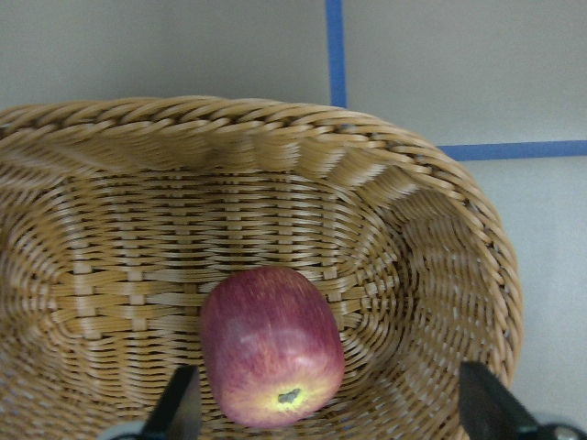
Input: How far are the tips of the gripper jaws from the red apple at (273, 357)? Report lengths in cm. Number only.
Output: 5.7
